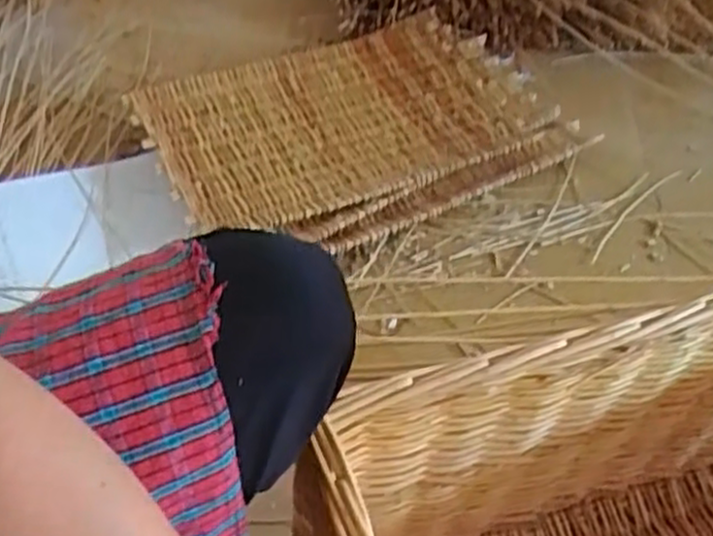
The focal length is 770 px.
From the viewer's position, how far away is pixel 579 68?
4.501ft

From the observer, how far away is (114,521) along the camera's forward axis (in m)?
0.303

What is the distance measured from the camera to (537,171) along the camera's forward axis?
1.161 meters

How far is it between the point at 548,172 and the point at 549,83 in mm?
239

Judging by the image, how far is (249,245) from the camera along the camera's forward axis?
46.3cm

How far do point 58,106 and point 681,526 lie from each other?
1.088 metres

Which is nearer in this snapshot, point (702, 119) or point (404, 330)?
point (404, 330)

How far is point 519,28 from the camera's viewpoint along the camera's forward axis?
1.337 meters

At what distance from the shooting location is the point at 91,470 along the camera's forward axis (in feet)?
1.001

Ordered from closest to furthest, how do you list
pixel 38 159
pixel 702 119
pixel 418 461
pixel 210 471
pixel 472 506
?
pixel 210 471, pixel 418 461, pixel 472 506, pixel 38 159, pixel 702 119

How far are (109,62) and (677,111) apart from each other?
0.961 meters

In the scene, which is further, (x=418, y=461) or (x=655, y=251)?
(x=655, y=251)

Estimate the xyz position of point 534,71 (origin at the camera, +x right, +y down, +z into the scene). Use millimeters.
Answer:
(309, -343, 1348)

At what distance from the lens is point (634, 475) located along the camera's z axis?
0.816 m

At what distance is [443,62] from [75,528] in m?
1.047

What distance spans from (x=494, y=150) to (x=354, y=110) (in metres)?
0.220

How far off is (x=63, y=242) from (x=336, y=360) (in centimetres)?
73.5

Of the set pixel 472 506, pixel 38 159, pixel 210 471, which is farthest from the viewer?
pixel 38 159

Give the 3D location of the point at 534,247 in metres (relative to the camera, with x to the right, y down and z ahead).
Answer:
(0.247, -0.029, 1.085)

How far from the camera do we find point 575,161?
118.0 centimetres

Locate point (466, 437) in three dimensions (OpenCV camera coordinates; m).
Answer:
(0.086, 0.134, 0.618)

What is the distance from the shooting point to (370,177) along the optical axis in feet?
3.559

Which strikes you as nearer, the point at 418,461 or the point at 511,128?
the point at 418,461
